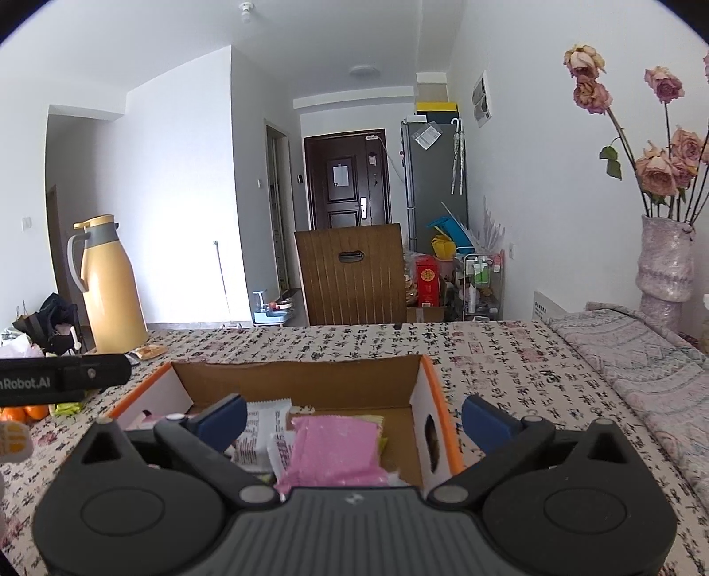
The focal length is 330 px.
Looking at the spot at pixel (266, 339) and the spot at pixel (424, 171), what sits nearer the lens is the spot at pixel (266, 339).
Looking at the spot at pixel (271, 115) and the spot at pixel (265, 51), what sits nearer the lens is the spot at pixel (265, 51).
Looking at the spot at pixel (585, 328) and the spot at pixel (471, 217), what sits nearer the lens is the spot at pixel (585, 328).
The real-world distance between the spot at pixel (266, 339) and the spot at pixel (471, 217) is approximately 8 ft.
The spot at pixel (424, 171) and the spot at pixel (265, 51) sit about 6 ft from each other.
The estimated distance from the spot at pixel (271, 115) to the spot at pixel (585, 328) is 12 ft.
